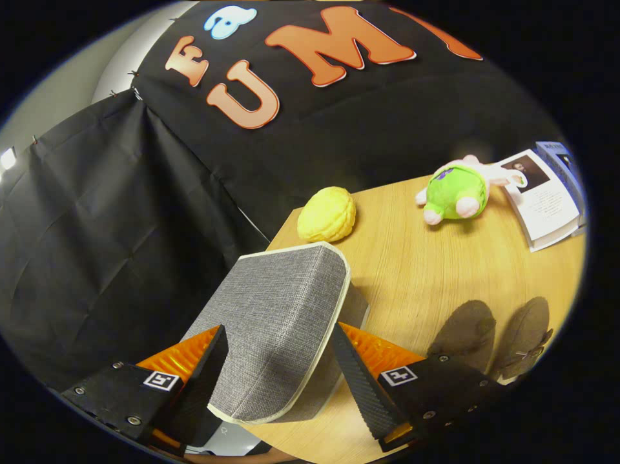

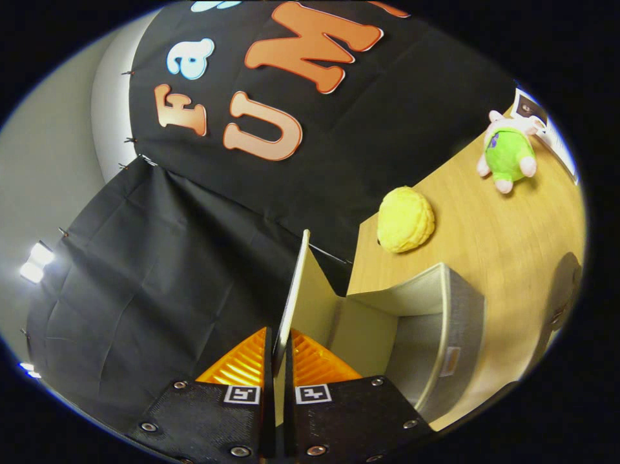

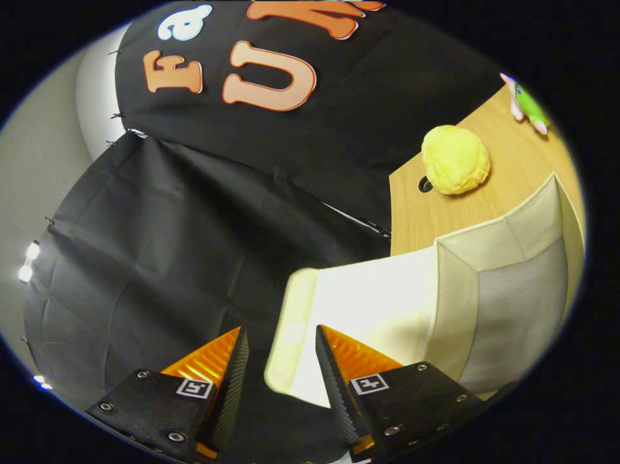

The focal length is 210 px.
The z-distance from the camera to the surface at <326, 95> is 19.7 in.
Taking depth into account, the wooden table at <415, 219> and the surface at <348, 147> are 14.1 in apart.
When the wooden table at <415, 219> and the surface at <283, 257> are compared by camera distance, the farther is the surface at <283, 257>.
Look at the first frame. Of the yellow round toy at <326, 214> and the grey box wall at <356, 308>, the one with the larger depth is the yellow round toy.
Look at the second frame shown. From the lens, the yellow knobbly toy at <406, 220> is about 17.1 in away.
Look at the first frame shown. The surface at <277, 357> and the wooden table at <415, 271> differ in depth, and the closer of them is the surface at <277, 357>.
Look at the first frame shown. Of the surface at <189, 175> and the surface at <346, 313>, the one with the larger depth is the surface at <189, 175>.
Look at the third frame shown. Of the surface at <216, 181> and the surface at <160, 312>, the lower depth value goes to the surface at <160, 312>.
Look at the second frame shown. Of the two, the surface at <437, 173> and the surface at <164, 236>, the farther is the surface at <164, 236>.
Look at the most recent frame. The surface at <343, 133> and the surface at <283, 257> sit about 21.2 in from each other.
